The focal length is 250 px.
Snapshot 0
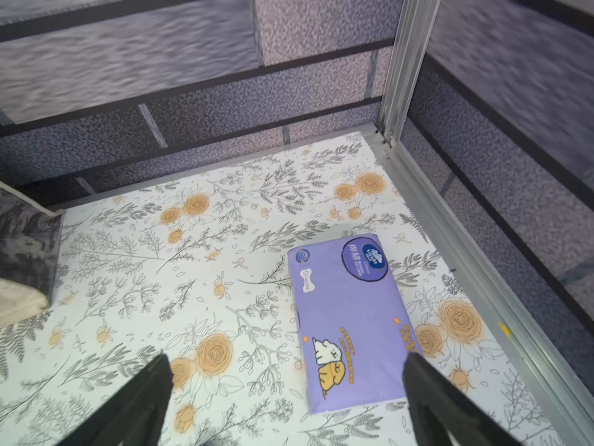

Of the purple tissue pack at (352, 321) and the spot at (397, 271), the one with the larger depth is the spot at (397, 271).
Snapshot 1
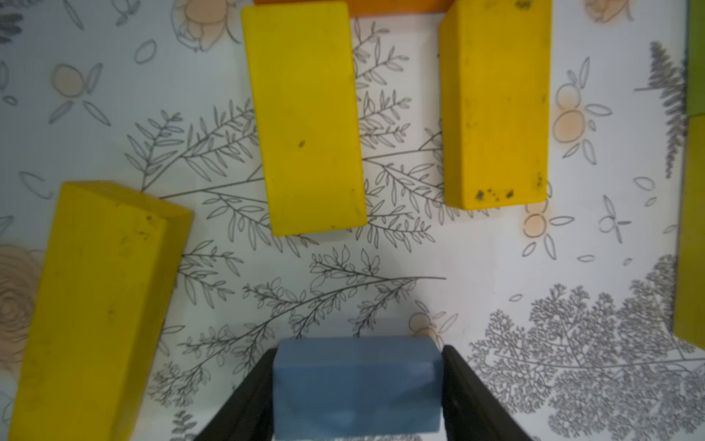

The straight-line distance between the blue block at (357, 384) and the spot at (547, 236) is 9.1cm.
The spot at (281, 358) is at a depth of 8.5cm.
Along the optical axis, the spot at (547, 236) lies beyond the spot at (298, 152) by 2.6cm.
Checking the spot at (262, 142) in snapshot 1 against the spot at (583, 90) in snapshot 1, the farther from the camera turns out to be the spot at (583, 90) in snapshot 1.
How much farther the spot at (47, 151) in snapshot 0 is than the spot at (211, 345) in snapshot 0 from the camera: 8.6cm.
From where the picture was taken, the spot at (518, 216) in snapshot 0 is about 30.2cm away.
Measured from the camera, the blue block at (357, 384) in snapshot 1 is 8.3cm away.
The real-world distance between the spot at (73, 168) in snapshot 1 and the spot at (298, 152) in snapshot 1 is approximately 7.7cm.
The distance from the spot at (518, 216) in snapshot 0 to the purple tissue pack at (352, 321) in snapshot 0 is 24.2cm.
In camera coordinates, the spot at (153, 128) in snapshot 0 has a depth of 37.9cm.
